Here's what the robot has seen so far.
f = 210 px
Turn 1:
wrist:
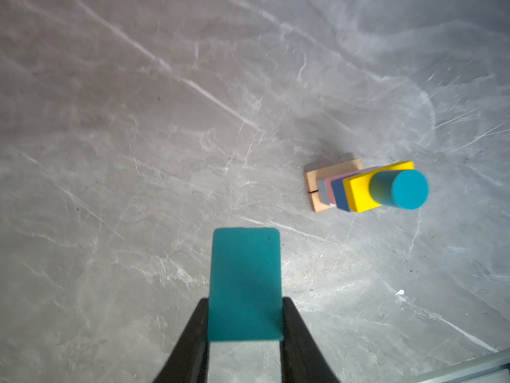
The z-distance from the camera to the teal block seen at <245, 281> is 88 millimeters.
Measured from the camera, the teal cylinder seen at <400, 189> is 173 millimeters away.
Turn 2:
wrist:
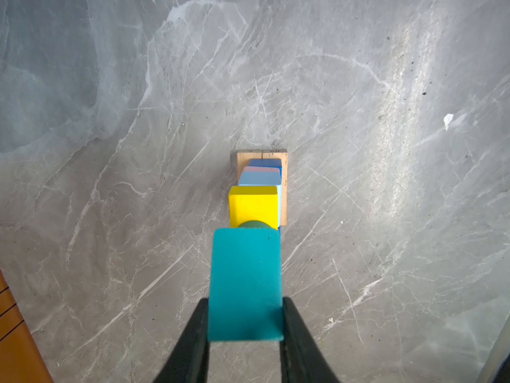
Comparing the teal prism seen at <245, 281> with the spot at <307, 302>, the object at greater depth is the spot at <307, 302>.
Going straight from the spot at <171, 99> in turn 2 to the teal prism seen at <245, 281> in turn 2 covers 193 millimeters.
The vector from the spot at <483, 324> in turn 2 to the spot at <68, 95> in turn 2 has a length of 539 millimeters.
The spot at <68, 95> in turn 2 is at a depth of 221 millimeters.
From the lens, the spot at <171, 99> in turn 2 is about 213 millimeters away.
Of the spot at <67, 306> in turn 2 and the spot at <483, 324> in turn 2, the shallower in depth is the spot at <483, 324> in turn 2.
